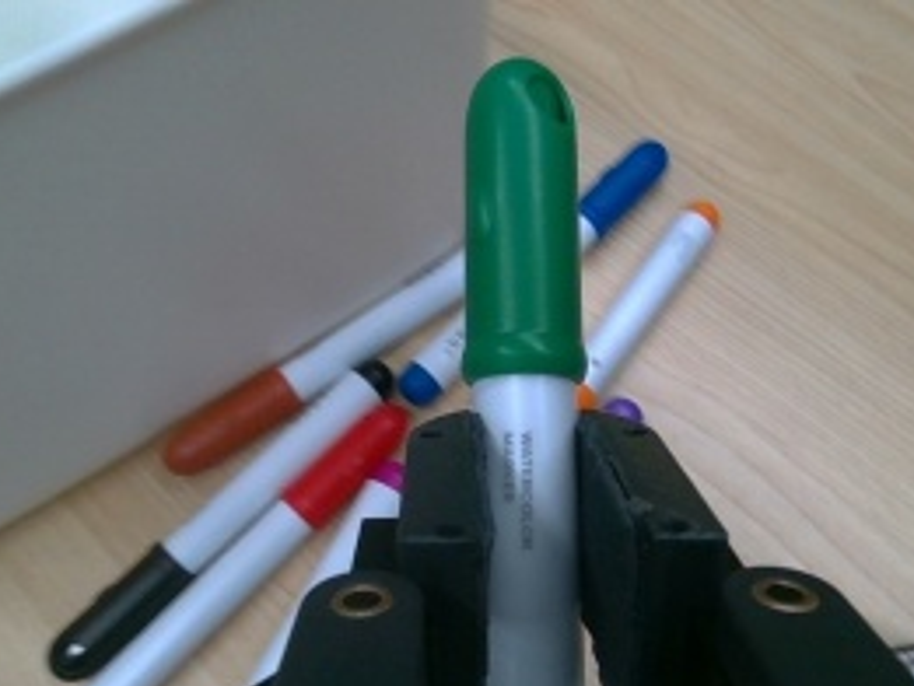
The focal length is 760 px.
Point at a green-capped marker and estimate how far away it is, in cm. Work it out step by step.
Location: (523, 225)
Opposite edges: (467, 218), (576, 218)
Apparent size = 576 − 467 = 109 px
Real size ≈ 1.7 cm
Distance from the camera = focal length × real size / apparent size = 760 × 1.7 / 109 = 11.9 cm
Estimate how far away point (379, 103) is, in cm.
18.0
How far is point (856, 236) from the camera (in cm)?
27.7
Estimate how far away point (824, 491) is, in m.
0.244
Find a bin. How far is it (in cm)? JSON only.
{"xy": [36, 264], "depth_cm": 15.7}
